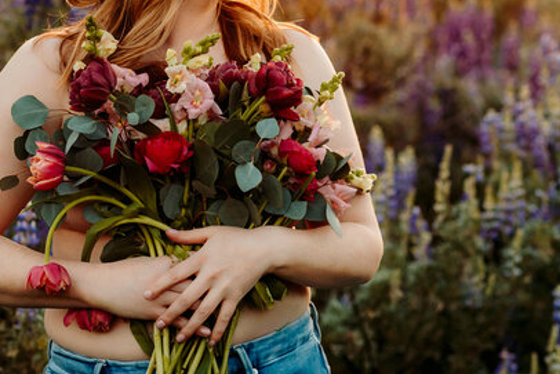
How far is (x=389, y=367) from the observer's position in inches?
153

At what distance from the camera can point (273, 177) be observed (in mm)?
1716

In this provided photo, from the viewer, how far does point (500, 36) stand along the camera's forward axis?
33.0 feet

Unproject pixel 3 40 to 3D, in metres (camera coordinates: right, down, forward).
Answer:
(-1.11, -0.59, 4.03)

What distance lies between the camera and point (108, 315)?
1784mm

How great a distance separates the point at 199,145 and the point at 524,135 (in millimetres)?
3701

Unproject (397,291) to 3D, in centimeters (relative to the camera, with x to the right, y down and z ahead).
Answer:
(44, 39, 397)

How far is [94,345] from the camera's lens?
72.0 inches

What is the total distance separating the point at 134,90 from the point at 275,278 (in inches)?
16.4

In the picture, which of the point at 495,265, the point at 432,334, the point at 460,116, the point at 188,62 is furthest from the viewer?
the point at 460,116

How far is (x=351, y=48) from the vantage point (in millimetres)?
6471

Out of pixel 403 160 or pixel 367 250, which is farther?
pixel 403 160

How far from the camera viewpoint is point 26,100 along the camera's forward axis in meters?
1.74

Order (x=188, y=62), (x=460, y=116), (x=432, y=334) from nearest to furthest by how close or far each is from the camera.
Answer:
(x=188, y=62) → (x=432, y=334) → (x=460, y=116)

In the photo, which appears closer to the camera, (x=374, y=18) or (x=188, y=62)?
(x=188, y=62)

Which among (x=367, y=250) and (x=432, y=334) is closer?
(x=367, y=250)

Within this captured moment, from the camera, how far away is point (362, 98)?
264 inches

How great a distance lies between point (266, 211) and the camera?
182cm

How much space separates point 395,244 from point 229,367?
2527 mm

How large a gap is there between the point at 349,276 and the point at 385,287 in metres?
2.17

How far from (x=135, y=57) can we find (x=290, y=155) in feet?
1.31

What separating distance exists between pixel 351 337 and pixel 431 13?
512 cm

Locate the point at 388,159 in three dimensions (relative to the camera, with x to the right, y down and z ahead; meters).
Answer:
(0.44, -0.11, 4.25)
